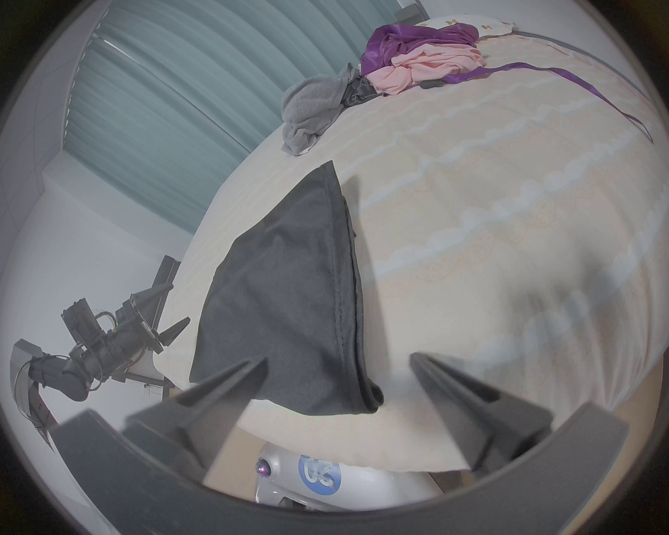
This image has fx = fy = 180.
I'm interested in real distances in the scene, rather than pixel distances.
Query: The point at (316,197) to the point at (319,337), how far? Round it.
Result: 13 centimetres
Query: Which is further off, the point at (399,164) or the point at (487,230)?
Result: the point at (399,164)
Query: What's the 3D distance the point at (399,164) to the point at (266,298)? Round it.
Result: 19 centimetres
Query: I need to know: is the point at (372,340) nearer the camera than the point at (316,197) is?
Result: yes
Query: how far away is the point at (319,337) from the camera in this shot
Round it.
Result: 12 centimetres
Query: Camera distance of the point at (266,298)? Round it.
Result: 17 centimetres
